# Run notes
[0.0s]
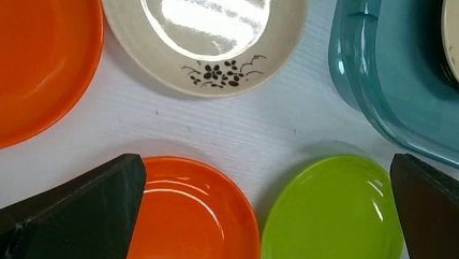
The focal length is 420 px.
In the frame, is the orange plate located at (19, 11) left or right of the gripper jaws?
left
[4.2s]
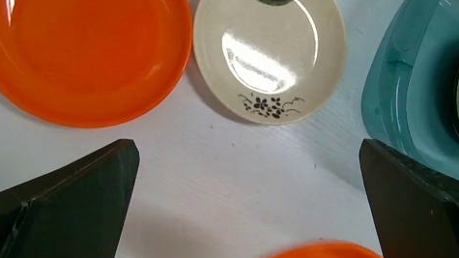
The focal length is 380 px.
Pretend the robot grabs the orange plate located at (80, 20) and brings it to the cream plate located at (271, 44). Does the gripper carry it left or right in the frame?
right
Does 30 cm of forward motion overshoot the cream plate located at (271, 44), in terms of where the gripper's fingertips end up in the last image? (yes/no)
yes
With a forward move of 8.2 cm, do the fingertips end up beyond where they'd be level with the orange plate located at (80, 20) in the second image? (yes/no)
no
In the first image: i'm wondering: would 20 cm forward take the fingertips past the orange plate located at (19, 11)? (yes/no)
yes
